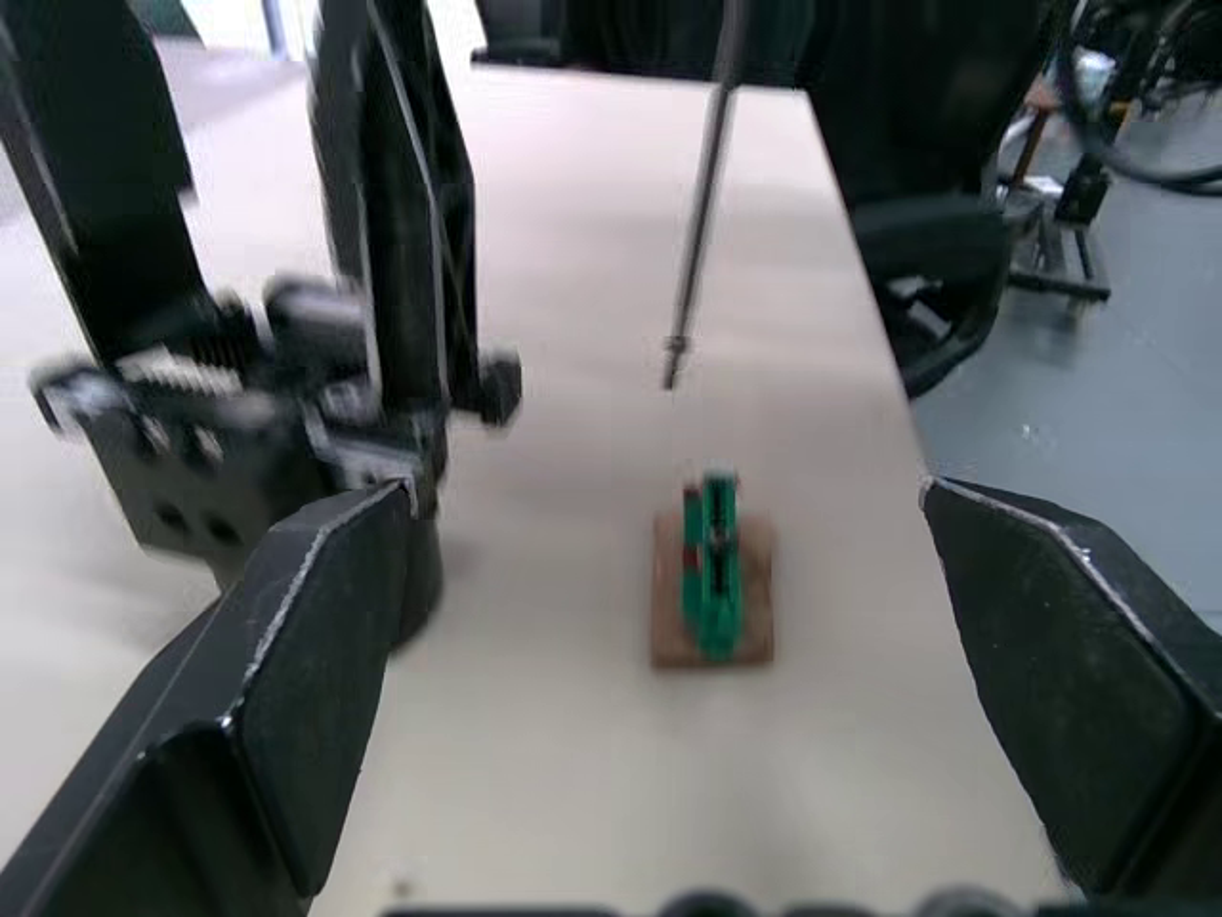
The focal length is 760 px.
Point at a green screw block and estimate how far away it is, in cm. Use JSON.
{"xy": [711, 514], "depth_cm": 18.6}
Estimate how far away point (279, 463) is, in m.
0.126
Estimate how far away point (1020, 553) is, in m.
0.080
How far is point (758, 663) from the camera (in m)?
0.171
